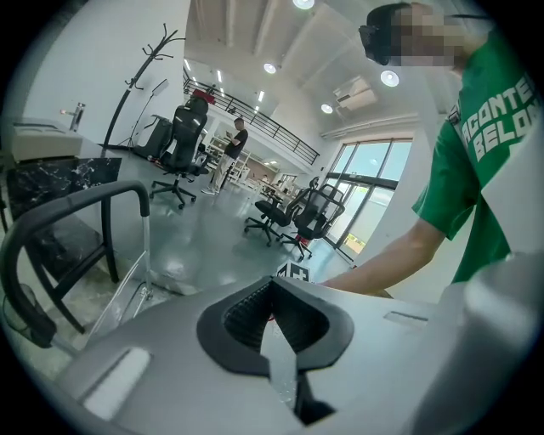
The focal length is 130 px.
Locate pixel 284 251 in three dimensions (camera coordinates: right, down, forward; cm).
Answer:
(19.4, 53.0, 183.2)

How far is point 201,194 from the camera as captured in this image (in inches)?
86.47

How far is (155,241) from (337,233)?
461.2 centimetres

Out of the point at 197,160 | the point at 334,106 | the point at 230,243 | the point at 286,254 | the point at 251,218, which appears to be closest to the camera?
the point at 230,243

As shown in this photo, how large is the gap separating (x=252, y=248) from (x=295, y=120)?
671.4 cm

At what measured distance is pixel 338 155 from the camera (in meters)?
5.40

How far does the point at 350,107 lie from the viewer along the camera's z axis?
141.59 inches

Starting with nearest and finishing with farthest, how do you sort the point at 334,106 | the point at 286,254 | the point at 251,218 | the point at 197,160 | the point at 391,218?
1. the point at 286,254
2. the point at 251,218
3. the point at 391,218
4. the point at 197,160
5. the point at 334,106

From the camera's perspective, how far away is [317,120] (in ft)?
18.50

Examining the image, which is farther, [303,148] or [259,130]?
[303,148]

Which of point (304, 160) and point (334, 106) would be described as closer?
point (334, 106)

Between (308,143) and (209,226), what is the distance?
22.010 ft

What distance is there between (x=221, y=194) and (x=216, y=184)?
54.2 cm

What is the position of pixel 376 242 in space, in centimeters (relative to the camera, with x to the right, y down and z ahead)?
(254.9, 67.6, 258.5)

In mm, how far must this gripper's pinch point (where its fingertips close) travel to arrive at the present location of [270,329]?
969

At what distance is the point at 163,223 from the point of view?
96.5 centimetres

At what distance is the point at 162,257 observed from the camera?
68.5cm

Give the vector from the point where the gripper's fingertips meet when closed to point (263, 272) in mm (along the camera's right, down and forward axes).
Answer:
(-75, 492, 1047)

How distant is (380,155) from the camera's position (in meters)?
3.42

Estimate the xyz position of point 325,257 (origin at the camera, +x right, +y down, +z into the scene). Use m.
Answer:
(1.156, 0.923, 2.561)

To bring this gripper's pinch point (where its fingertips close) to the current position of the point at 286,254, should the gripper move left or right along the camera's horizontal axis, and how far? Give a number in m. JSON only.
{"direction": "right", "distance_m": 0.204}

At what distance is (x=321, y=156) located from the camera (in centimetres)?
618.0

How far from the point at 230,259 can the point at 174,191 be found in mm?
1130

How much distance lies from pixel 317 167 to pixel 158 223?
671.3cm

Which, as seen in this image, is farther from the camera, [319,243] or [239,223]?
[319,243]

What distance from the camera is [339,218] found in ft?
14.02

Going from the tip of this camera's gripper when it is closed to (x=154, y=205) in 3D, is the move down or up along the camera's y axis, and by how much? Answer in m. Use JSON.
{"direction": "up", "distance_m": 0.156}
